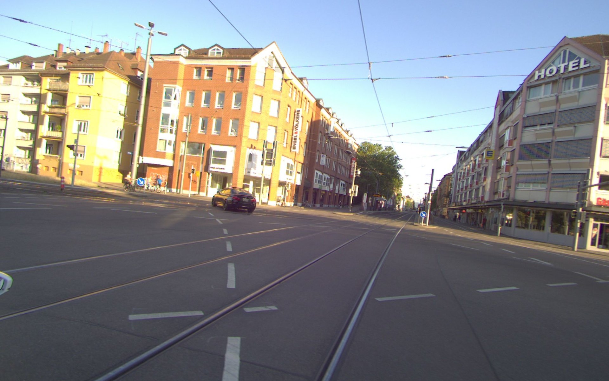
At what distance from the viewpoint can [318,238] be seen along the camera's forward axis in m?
11.6

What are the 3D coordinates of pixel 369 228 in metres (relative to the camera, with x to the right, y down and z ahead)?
(3.92, 1.77, 19.37)

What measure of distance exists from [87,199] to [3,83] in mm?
56103

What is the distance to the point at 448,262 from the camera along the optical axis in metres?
9.61

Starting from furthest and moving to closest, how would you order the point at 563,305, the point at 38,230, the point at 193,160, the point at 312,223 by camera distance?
the point at 193,160, the point at 312,223, the point at 38,230, the point at 563,305

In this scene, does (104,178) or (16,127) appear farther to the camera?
(16,127)

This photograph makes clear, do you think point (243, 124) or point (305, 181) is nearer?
point (243, 124)

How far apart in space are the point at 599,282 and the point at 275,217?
1420 cm

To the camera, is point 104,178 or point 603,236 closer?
point 603,236

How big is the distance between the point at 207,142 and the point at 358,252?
34.2 metres

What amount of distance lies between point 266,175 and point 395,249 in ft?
97.5

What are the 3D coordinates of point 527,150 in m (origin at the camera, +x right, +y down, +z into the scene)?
(23.27, -4.85, 32.86)

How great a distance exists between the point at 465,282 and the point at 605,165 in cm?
3151

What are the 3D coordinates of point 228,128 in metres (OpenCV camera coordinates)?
(-9.61, -8.48, 39.04)

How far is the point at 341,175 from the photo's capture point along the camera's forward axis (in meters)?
73.9

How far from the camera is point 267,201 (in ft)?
134

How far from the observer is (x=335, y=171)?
68749mm

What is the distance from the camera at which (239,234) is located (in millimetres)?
10397

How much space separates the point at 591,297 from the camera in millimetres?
7040

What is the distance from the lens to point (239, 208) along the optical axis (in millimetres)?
20042

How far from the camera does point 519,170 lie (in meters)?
33.5

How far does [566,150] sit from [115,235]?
37282 millimetres

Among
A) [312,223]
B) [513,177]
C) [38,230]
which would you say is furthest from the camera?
[513,177]
